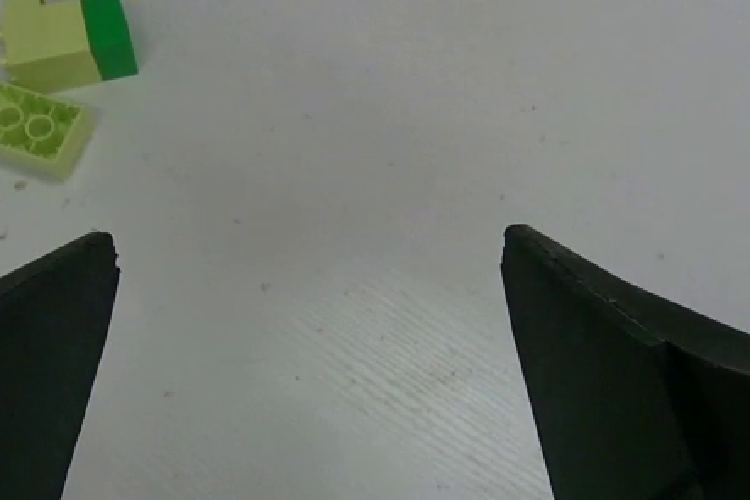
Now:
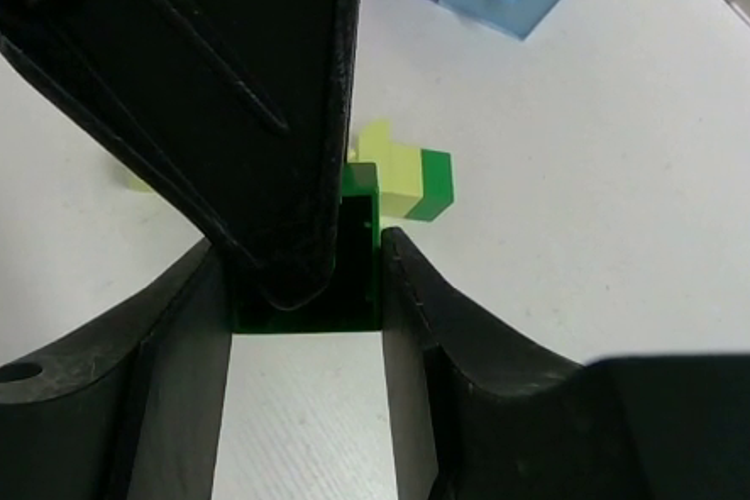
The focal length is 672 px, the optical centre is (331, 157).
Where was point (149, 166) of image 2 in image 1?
moved
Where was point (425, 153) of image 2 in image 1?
[85, 1]
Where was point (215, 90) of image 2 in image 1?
moved
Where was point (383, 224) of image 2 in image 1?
[78, 94]
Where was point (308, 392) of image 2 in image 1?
hidden
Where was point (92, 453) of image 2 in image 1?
on the gripper
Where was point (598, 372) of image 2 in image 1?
on the gripper
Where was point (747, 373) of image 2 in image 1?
on the gripper
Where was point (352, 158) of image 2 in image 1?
[2, 36]
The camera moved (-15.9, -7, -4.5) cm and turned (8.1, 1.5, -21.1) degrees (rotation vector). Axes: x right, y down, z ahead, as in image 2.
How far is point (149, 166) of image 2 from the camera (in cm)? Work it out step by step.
In image 1: it moved, so can't triangulate
Depth ≈ 11.6 cm
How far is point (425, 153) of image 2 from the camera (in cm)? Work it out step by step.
In image 1: (85, 1)
Lens distortion: small
With the camera's turn undone = (85, 1) rotated by (-8.1, -1.5, 21.1) degrees = (127, 17)
Disparity in x = 127 - 425 = -298 px
Pixels from centre = 127 - 331 = -204 px
Depth = (focal length * move right - pixels from centre * move ahead) / disparity = (672 * (-15.9) - (-204) * (-4.5)) / (-298) = (-10684.8 - 918) / (-298) = -11602.8 / (-298) = 38.9 cm
